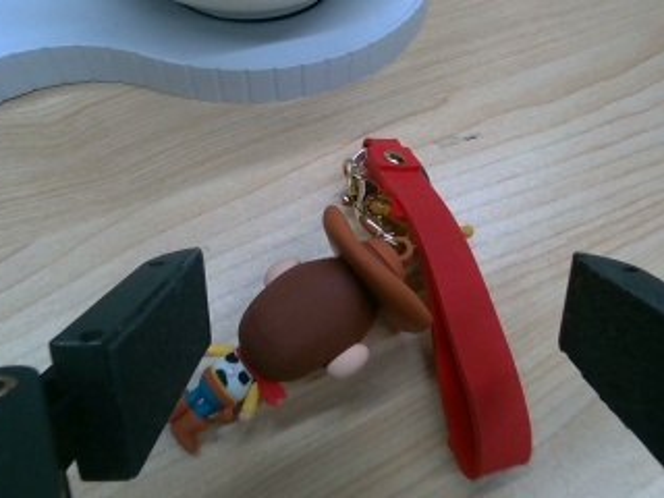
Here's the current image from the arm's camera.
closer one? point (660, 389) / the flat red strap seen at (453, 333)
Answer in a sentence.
Point (660, 389) is closer.
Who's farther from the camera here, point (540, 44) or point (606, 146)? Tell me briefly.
Farther: point (540, 44)
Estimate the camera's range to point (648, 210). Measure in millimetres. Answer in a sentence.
It's 159 millimetres away.
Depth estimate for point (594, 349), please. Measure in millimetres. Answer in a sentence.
The depth is 82 millimetres.
